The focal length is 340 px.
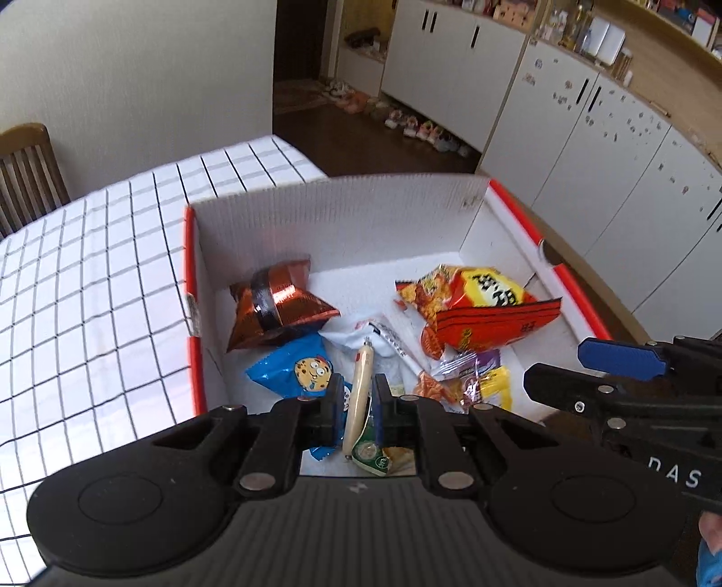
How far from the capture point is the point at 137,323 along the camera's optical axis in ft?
0.875

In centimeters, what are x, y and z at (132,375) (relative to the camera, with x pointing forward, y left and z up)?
(23.8, 19.3, -6.5)

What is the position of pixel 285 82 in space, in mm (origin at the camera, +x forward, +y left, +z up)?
(2363, 607, 1827)

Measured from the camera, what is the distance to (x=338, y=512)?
0.167ft

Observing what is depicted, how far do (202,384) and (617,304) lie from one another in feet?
6.002

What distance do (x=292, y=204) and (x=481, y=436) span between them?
0.725 ft

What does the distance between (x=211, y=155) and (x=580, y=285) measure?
5.492 ft

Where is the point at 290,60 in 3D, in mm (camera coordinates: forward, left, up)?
(2235, 559, 1974)

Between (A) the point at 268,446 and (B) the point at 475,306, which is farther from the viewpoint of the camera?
(B) the point at 475,306

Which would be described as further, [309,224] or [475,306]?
[309,224]

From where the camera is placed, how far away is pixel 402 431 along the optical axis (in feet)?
0.313

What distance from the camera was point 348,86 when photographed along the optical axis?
7.628 ft

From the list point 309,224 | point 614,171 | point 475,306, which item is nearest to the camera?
point 475,306

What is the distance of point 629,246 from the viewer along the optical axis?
1185mm

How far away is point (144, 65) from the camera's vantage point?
658 millimetres

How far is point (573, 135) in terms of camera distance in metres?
1.204

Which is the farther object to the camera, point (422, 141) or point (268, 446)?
point (422, 141)

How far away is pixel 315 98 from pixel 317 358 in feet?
8.401

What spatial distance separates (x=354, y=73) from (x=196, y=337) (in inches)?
108.34

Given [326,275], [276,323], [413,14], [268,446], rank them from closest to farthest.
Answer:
[268,446] → [276,323] → [326,275] → [413,14]

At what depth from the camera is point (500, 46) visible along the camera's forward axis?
4.117ft

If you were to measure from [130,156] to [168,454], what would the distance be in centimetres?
117.5

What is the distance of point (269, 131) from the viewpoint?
1.138 m
